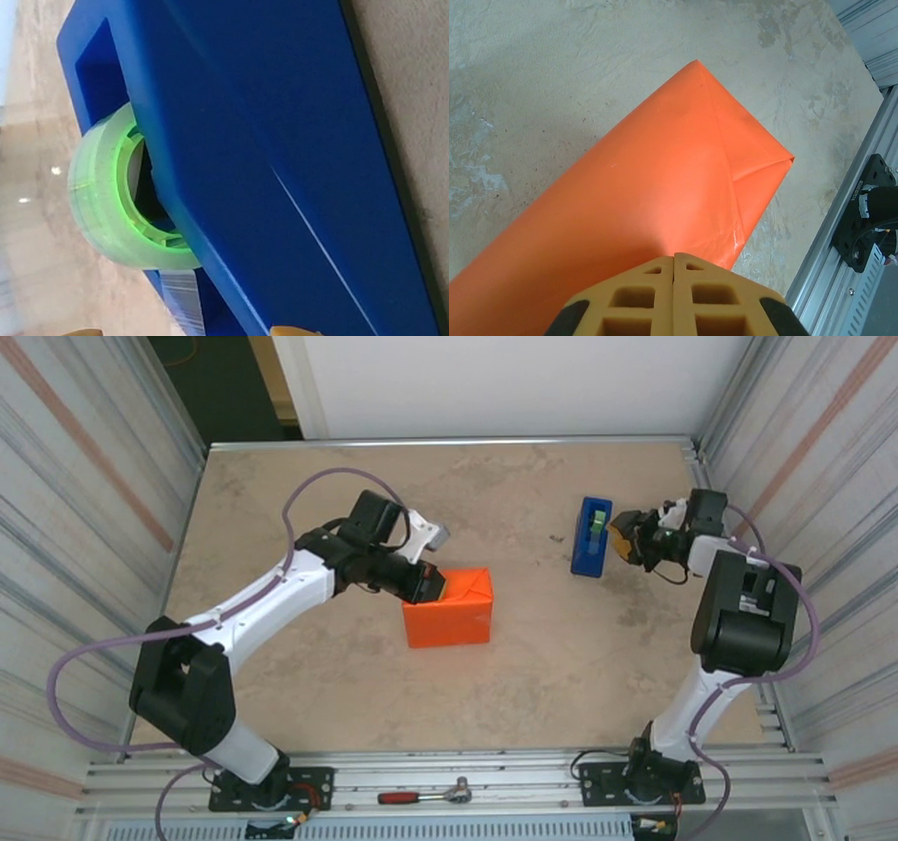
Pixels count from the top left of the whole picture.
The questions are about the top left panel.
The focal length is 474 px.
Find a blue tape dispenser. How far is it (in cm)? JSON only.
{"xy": [247, 109], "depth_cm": 10.7}
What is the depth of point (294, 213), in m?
0.109
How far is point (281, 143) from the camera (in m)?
0.110
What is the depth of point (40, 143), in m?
0.463
